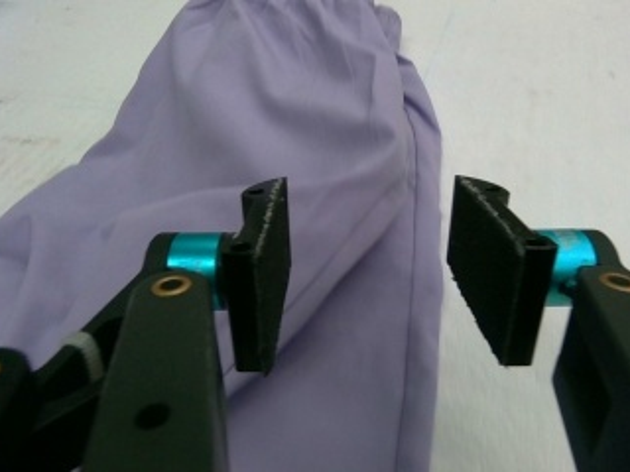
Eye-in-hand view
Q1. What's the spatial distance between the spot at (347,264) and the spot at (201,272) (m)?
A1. 0.093 metres

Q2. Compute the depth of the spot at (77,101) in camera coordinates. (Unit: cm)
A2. 30.9 centimetres

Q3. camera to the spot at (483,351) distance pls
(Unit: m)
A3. 0.146 metres

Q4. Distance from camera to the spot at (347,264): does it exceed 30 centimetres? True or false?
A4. False

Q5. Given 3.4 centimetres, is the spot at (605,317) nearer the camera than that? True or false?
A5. False

